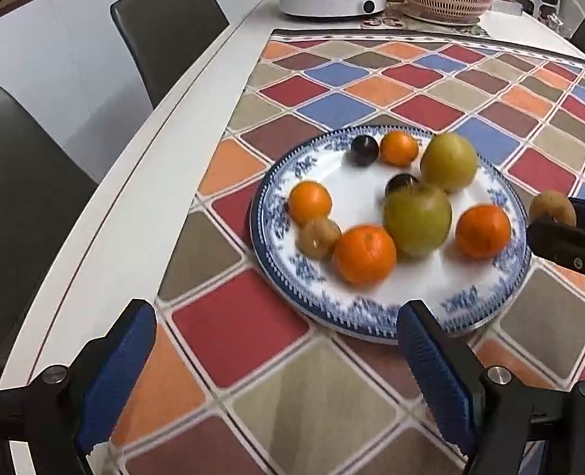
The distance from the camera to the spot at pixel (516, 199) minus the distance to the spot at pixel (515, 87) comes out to -15.2 cm.
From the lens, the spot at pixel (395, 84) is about 41.6 cm away.
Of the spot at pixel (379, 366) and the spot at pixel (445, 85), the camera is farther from the spot at pixel (445, 85).
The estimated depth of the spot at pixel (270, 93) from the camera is 41.9 cm.
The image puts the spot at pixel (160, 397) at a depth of 18.7 cm.
